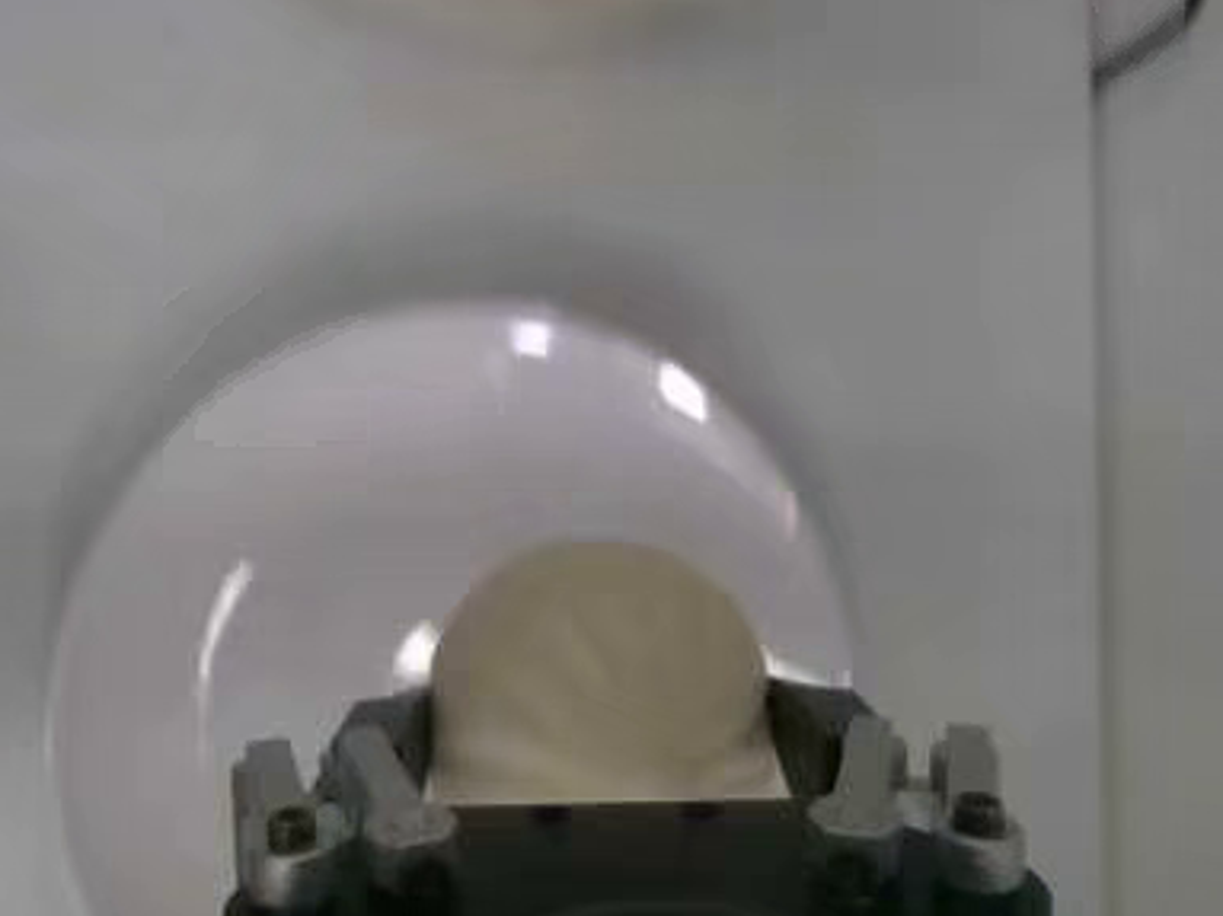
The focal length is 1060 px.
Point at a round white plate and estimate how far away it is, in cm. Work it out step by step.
Pixel: (455, 435)
Opposite edges: (61, 810), (732, 415)
Size in the image = √((732 - 61)² + (810 - 415)²) = 779 px
Real size ≈ 29.5 cm
Distance from the camera = focal length · real size / size in the image = 1060 · 29.5 / 779 = 40.1 cm
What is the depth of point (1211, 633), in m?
0.526
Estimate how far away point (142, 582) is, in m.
0.388
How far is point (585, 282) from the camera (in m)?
0.457
